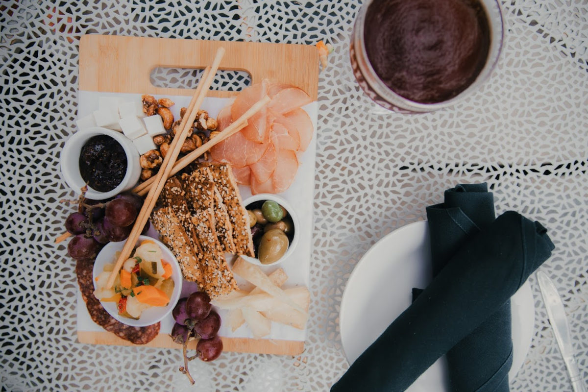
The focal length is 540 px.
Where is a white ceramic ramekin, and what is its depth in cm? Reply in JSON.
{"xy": [74, 162], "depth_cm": 49.2}
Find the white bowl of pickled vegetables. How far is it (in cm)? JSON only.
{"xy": [138, 282], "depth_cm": 50.1}
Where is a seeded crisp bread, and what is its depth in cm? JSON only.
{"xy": [232, 207], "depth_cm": 49.9}
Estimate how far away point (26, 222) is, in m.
0.57
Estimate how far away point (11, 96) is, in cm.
56.2
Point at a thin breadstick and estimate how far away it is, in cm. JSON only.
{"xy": [166, 167], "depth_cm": 50.8}
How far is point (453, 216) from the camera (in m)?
0.49
